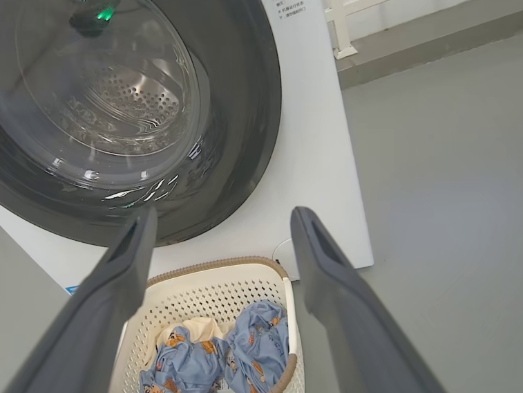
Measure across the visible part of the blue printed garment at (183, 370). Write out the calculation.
Actual size ≈ 10.4 cm
Edges: (152, 367), (221, 375)
Apparent size = √((221 - 152)² + (375 - 367)²) = 69 px
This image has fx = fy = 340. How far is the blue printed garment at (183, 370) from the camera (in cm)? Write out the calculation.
Depth = focal length · actual size / apparent size = 340 · 10.4 / 69 = 51.2 cm
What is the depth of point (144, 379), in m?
0.504
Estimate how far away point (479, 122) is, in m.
0.770
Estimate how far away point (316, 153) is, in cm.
45.5
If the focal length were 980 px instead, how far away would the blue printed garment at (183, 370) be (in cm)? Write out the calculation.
Depth = focal length · actual size / apparent size = 980 · 10.4 / 69 = 147.7 cm
